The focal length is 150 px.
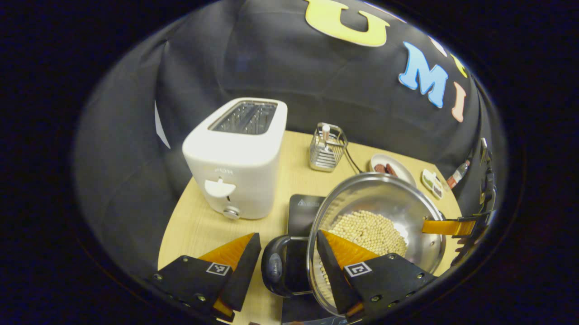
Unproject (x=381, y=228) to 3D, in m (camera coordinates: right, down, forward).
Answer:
(0.167, 0.128, 0.198)

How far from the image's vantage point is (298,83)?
0.413 meters

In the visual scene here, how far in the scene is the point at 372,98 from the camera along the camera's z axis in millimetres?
440

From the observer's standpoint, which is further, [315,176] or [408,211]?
[315,176]

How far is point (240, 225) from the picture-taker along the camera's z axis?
23.9 centimetres

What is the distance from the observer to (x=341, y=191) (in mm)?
175

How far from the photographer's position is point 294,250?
0.171 meters

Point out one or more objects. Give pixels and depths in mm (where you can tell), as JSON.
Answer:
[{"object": "white toaster", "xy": [239, 158], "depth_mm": 139}, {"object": "black induction cooktop", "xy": [303, 206], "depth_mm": 237}, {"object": "steel pot", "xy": [375, 194], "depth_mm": 216}, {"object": "wire basket", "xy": [328, 146]}]

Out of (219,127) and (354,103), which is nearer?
(219,127)

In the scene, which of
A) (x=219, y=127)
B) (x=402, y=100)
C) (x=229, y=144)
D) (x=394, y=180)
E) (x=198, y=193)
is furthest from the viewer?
(x=402, y=100)

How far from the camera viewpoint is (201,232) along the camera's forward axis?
207 millimetres

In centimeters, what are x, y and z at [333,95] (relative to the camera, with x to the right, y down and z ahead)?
(15.8, -28.7, 44.6)

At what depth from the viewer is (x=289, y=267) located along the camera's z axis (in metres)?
0.151

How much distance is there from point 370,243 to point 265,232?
18.6cm

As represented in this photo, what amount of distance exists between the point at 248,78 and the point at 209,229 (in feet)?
1.625

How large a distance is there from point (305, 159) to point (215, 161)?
1.035ft

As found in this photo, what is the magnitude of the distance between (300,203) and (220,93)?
1.573 ft

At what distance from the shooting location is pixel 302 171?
38.3cm
